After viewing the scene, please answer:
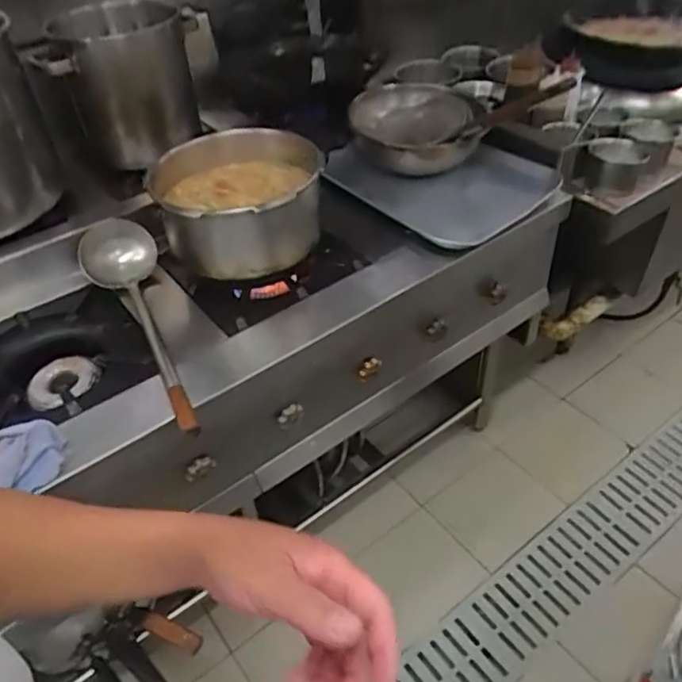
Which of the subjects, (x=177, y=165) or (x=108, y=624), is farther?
(x=108, y=624)

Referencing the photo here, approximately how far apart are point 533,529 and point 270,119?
1305mm

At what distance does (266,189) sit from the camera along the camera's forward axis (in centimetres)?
105.2

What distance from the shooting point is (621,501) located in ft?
5.695

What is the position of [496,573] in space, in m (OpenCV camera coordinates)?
(0.396, 0.594, 1.548)

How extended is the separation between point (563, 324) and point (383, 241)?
0.842 m

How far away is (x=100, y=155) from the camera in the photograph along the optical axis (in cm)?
124.2

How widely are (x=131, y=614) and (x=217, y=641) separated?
28.7 centimetres

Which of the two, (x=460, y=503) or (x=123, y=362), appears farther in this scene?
(x=460, y=503)

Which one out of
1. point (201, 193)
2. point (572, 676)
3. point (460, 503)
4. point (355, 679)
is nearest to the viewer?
point (355, 679)

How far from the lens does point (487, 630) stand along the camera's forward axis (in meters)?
1.457

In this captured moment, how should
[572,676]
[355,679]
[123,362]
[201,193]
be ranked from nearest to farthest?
[355,679] < [123,362] < [201,193] < [572,676]

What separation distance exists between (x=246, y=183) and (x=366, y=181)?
275 millimetres

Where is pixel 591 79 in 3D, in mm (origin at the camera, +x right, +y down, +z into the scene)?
(693, -724, 1680)

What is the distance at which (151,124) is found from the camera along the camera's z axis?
1.197 m

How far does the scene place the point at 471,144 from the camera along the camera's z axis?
1176mm

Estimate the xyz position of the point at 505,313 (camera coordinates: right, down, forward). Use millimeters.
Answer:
(373, -62, 1373)

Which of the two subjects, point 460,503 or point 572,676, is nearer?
point 572,676

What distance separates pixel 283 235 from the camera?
1.021 metres

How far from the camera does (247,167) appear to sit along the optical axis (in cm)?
109.1

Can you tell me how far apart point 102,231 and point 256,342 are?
34.5 centimetres

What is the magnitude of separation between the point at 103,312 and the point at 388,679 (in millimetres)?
856

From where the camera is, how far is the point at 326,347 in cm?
105.0
